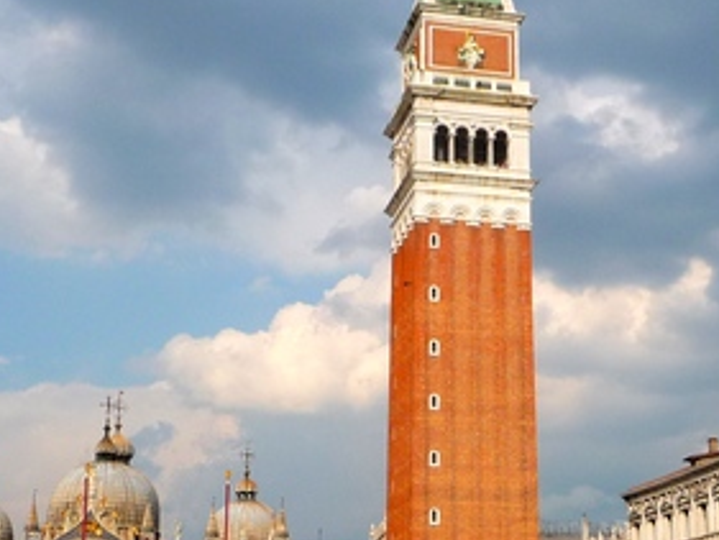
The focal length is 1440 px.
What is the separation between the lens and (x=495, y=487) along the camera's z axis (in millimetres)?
74692

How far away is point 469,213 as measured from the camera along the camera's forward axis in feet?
256

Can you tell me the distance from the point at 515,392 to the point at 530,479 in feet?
15.5

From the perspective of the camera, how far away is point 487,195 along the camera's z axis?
78357 millimetres

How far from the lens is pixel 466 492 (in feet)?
244

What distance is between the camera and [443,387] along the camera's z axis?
75.4m

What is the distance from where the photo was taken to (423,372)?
247 ft

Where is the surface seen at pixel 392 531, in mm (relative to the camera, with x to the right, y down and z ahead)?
(1808, 14016, 76731)

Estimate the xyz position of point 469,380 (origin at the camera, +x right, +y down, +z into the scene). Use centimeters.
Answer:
(586, 585, 7586)

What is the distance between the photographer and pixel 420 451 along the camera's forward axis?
74.0m

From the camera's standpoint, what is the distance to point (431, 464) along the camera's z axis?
243 feet

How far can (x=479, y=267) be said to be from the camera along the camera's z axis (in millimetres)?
77426

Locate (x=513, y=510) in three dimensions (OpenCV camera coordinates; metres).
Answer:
(8.06, 12.63, 74.55)

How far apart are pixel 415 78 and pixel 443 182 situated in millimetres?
6483
